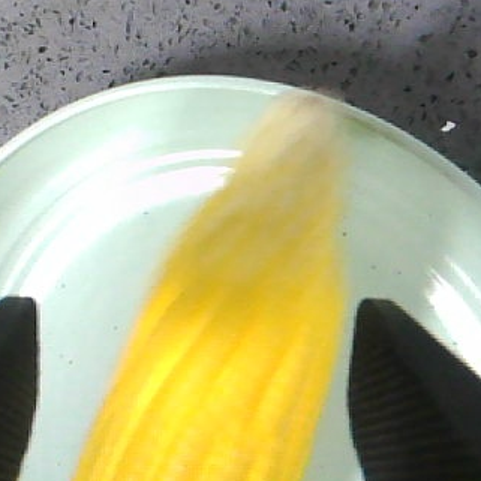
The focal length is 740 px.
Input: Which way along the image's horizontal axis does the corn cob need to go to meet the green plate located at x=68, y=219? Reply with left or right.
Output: left
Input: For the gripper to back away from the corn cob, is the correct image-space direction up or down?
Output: up
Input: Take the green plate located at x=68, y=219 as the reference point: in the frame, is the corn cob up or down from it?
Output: down
